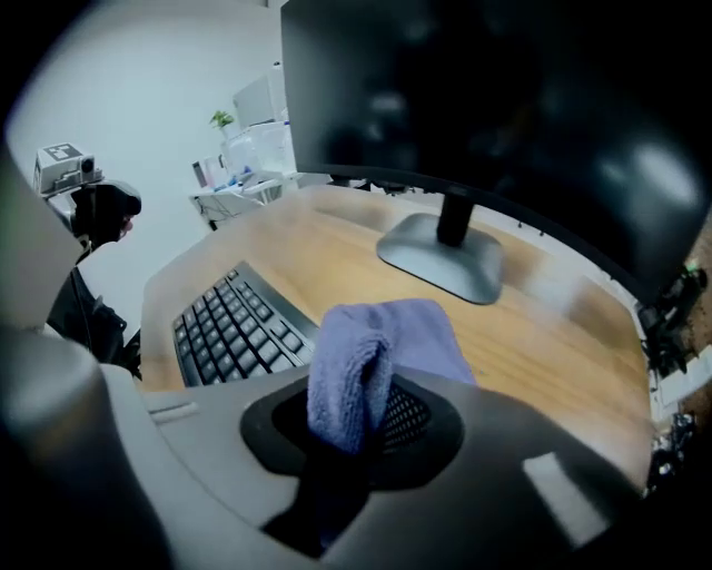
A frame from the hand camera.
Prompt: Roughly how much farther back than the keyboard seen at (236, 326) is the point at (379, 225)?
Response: 16.1 centimeters

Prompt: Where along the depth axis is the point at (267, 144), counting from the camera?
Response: 66.4 centimeters

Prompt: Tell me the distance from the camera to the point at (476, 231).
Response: 27.3 centimeters

